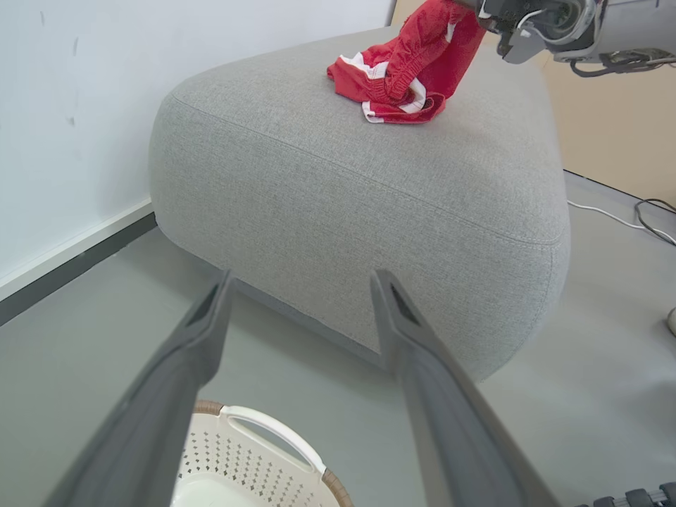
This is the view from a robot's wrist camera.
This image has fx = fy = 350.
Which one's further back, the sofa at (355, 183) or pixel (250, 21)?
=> pixel (250, 21)
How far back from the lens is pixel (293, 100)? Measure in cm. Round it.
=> 42 centimeters
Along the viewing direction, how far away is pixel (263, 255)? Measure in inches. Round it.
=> 17 inches
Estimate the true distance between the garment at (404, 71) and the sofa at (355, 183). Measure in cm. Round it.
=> 14 centimeters
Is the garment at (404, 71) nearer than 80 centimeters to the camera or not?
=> yes
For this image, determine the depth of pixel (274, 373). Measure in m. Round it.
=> 0.50 meters
